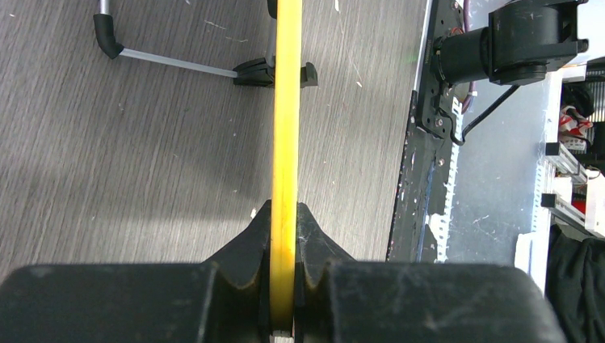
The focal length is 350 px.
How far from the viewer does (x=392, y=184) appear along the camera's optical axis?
0.417m

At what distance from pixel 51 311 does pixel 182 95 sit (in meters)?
0.237

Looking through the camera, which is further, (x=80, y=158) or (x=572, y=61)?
(x=572, y=61)

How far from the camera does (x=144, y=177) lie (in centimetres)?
23.1

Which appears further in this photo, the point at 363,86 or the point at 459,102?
the point at 459,102

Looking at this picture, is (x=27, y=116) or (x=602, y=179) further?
(x=602, y=179)

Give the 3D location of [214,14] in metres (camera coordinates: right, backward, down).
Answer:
(-0.068, -0.264, -0.120)

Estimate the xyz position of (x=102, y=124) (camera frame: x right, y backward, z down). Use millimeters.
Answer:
(-127, -214, -29)

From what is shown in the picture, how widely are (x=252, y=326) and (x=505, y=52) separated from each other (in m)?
0.426

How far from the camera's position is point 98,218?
0.700 feet

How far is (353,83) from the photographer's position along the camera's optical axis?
371 mm

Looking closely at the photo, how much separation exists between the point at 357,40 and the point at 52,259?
0.332 metres

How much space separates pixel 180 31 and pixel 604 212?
1136 mm

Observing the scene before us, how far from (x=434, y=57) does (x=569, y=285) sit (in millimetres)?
899

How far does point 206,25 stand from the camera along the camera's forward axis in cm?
26.0

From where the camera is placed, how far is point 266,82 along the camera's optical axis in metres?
0.284

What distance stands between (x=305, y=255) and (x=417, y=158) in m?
0.393

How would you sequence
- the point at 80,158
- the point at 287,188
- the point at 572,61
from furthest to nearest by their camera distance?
the point at 572,61
the point at 80,158
the point at 287,188

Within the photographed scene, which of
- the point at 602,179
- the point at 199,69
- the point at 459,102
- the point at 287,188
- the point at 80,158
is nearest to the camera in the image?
the point at 287,188

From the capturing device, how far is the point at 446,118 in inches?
18.93

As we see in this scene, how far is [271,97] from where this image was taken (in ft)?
0.986

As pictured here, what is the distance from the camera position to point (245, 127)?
28.3 centimetres

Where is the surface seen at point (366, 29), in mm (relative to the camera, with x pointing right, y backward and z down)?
(70, -383, -156)
